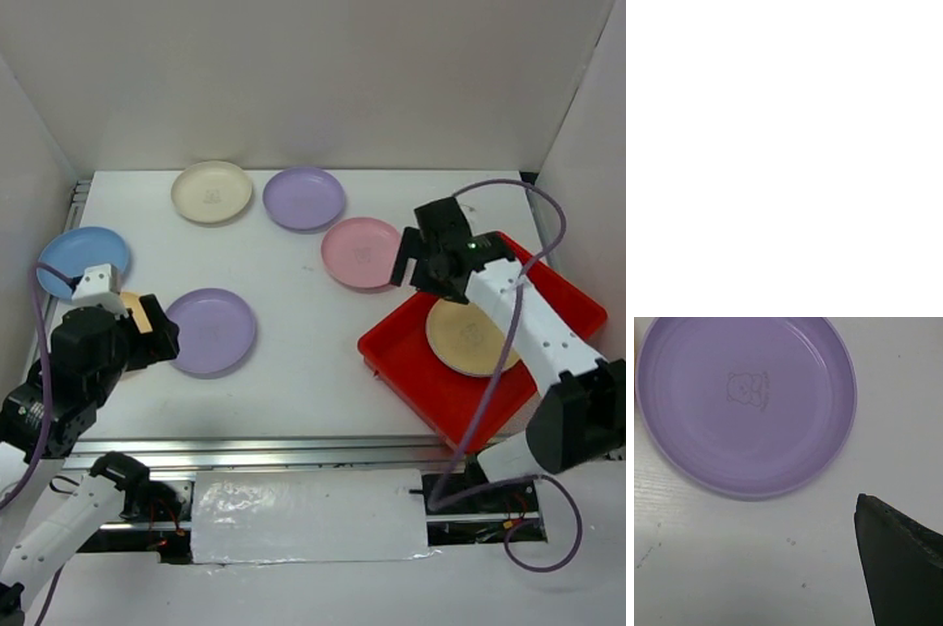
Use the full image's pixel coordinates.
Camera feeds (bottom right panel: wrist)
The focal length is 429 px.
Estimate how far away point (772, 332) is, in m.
0.414
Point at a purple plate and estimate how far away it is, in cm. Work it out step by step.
Pixel: (746, 387)
Opposite edges: (656, 320), (835, 454)
Apparent size = sqrt((835 - 656)**2 + (454 - 320)**2) = 224 px
Real size ~ 20.2 cm
Depth = focal length * real size / apparent size = 429 * 20.2 / 224 = 38.7 cm
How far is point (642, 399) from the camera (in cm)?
36.4
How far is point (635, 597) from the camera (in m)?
0.350
